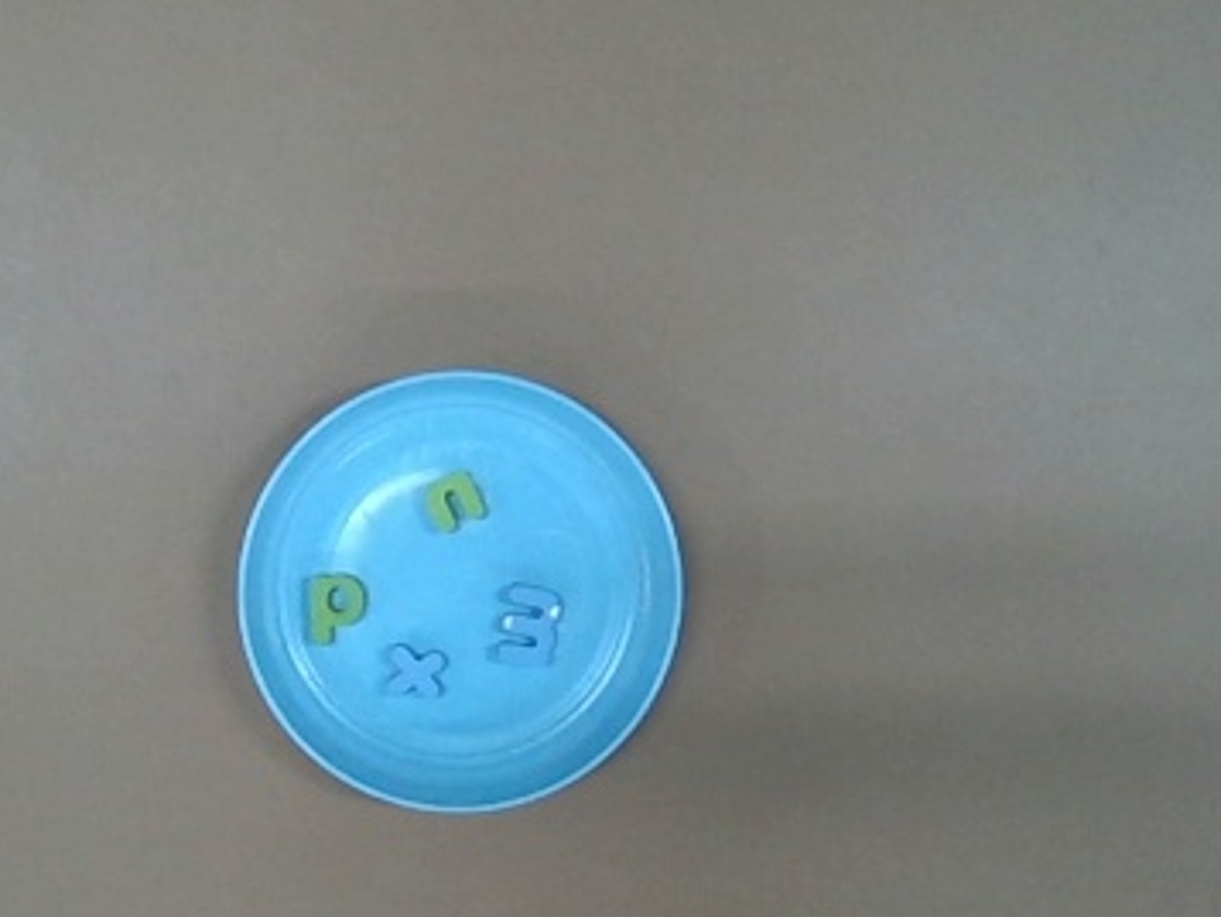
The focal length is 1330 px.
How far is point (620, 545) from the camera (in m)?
0.61
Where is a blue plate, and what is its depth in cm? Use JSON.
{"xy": [460, 593], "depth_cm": 61.5}
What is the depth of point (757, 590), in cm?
62.7
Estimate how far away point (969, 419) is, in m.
0.62
